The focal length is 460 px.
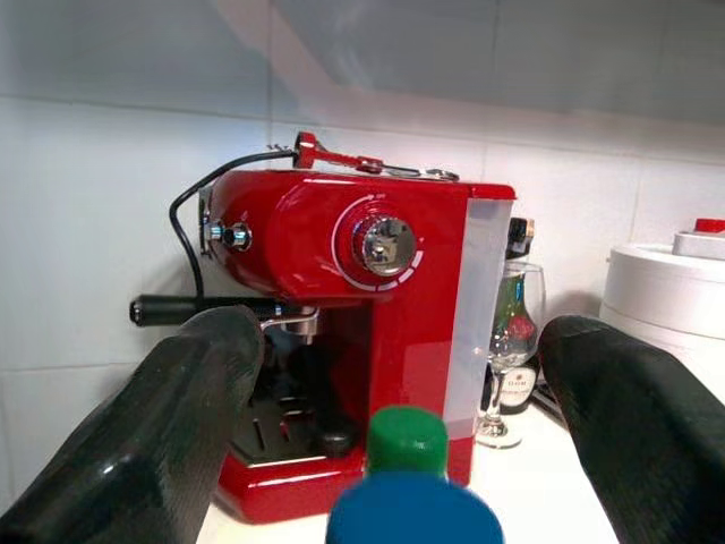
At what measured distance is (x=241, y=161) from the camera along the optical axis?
420 millimetres

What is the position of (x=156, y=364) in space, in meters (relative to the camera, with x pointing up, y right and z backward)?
(-0.014, -0.032, -0.070)

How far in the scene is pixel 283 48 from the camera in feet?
1.665

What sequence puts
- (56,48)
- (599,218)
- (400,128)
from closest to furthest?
(56,48) → (400,128) → (599,218)

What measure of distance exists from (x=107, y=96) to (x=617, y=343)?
0.533m

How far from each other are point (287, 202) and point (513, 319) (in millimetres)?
318

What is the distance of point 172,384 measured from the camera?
0.065 m

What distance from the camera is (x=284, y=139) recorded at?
53.2 centimetres

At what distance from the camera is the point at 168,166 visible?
500 mm

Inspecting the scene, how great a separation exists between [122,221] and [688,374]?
0.533 metres

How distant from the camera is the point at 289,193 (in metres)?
0.316

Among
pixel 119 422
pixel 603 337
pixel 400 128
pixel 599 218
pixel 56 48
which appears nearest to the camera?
pixel 119 422

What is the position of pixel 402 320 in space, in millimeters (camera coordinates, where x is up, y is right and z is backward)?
(-38, 28, -360)

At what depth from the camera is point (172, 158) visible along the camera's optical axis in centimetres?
50.0

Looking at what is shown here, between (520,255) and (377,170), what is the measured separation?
9.02 inches

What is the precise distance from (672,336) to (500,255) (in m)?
0.229

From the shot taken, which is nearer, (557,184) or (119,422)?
(119,422)

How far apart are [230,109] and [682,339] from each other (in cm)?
53.2

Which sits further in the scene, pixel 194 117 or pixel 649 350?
pixel 194 117

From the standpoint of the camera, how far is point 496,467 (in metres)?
0.456

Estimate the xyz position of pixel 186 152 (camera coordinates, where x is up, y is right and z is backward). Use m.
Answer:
(0.130, -0.196, -0.503)

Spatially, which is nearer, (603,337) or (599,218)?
(603,337)

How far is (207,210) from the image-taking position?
38.1cm
